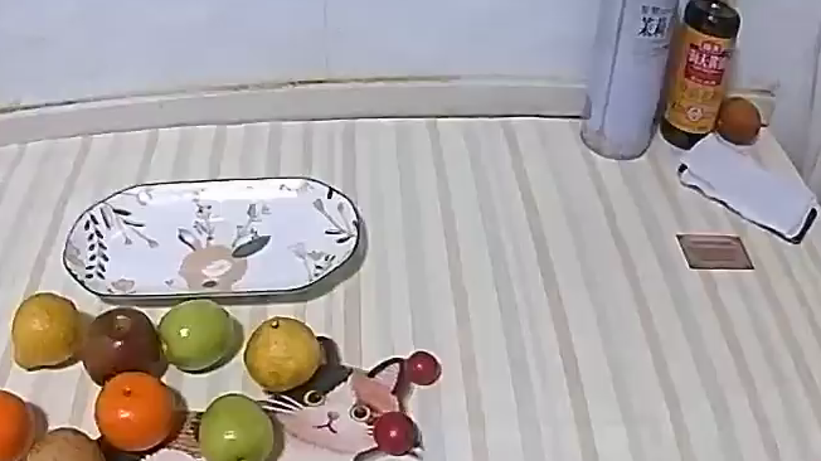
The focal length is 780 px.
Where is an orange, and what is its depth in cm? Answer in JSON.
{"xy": [135, 407], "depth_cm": 56.5}
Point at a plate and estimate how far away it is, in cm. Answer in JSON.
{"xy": [226, 237], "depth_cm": 73.7}
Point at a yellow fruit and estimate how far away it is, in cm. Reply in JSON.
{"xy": [281, 350], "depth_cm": 59.3}
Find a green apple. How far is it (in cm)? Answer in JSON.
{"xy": [239, 441], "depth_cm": 54.9}
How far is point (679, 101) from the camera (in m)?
0.770
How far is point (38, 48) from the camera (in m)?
0.799
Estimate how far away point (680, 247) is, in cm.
70.8
